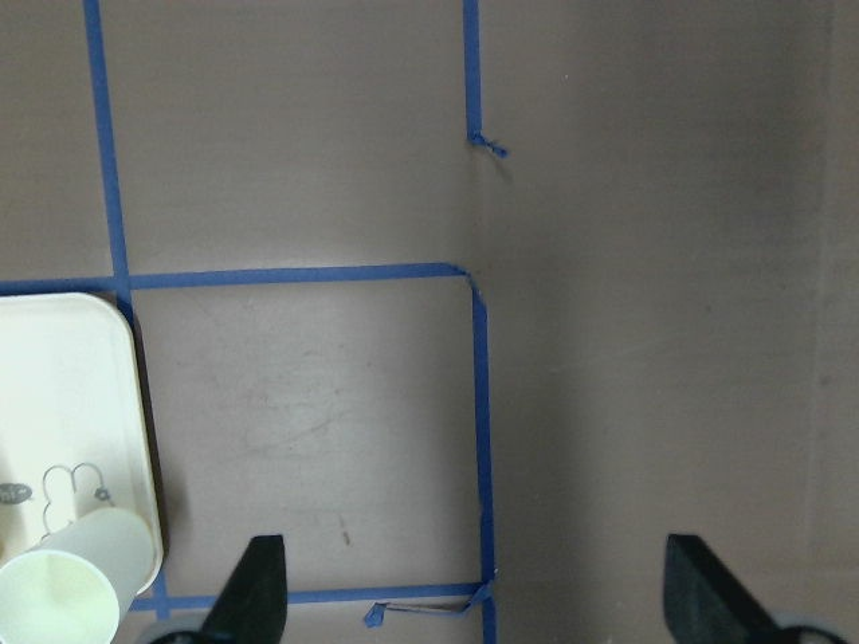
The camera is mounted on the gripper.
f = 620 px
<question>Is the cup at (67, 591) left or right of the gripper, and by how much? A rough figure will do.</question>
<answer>26 cm left.</answer>
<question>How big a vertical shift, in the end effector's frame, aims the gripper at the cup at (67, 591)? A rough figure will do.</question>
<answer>15 cm down.</answer>
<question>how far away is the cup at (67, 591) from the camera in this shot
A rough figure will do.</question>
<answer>42 cm.</answer>
